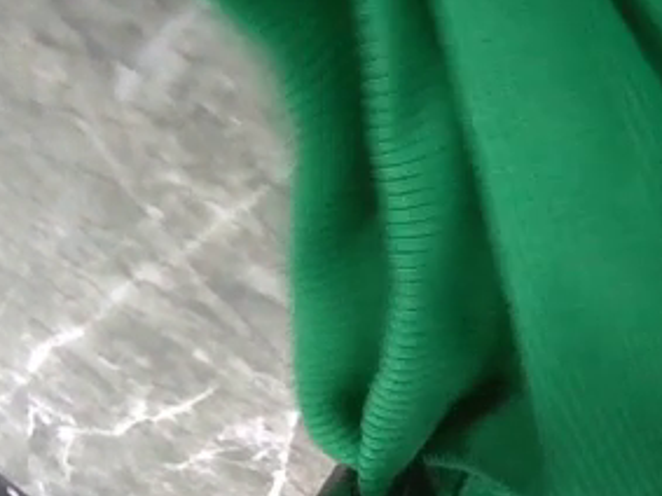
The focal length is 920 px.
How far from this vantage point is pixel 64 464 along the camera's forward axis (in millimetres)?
289

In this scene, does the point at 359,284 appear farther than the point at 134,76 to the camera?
No

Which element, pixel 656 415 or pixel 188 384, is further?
pixel 188 384

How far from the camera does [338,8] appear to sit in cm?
13.0

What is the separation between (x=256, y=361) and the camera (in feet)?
0.653

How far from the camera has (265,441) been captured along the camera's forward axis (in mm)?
216

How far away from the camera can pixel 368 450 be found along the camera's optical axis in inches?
5.19

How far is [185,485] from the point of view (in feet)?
0.824

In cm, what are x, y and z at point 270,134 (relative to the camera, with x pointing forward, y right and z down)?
(15.9, -1.0, -1.9)

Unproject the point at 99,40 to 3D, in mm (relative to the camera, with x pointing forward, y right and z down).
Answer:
(171, -40, -36)

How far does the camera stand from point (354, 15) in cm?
12.9

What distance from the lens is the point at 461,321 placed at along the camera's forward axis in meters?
0.128

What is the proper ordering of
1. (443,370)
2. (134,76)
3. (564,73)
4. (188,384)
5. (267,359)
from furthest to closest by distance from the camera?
(188,384), (267,359), (134,76), (443,370), (564,73)

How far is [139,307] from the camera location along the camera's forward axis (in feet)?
0.699

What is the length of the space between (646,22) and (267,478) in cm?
15.3

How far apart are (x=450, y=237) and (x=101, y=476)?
0.191m

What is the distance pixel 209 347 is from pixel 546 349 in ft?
0.339

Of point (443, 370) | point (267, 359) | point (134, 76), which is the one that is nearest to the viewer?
point (443, 370)

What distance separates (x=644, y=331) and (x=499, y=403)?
0.027 metres

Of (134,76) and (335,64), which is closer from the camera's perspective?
(335,64)

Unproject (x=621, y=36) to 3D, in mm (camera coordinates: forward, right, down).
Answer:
(108, 34, -24)

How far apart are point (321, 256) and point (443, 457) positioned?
36 mm
